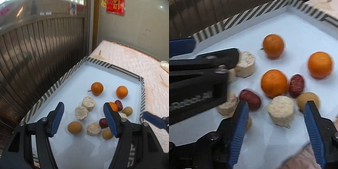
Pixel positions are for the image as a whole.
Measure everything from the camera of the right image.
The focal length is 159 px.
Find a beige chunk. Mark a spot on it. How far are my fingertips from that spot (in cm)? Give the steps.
Where the fingertips would meet: at (274, 108), depth ≈ 12.9 cm
Beige chunk: at (281, 110), depth ≈ 15.5 cm
Forward = object depth − fingertip depth = 15.5 − 12.9 = 2.6 cm
Right of the fingertips ≈ 0.7 cm
Down from the fingertips ≈ 0.9 cm
Straight-line distance = √(forward² + right² + down²) = √(2.6² + 0.7² + 0.9²) = 2.8 cm
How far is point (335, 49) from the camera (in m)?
0.24
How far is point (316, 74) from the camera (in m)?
0.19
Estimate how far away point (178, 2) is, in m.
0.29
